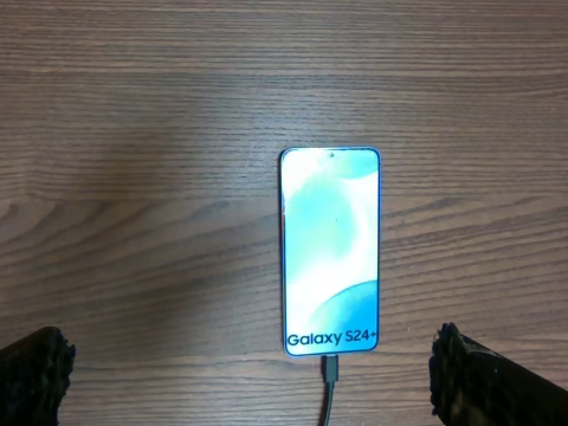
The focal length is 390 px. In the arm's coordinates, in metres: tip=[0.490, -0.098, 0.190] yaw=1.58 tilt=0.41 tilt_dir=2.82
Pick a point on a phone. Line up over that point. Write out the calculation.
Phone: at (330, 251)
Spot straight below the gripper: (218, 241)
Error right in the image ≈ 0.085 m
Error up in the image ≈ -0.008 m
Image right, in the arm's axes = (cos(yaw), sin(yaw)) = (cos(1.58), sin(1.58)) = (-0.009, 1.000)
Image up, in the arm's axes = (-sin(yaw), cos(yaw)) = (-1.000, -0.009)
Move = error right × image right + error up × image up = 0.085 × (-0.009, 1.000) + (-0.008) × (-1.000, -0.009) = (0.007, 0.085) m
Target = tip + move = (0.490, -0.098) + (0.007, 0.085) = (0.497, -0.013) m
Distance to move = √(0.007² + 0.085²) = 0.085 m
Lined up before moving (within 0.02 m)? 0.085 ≥ 0.02, so no
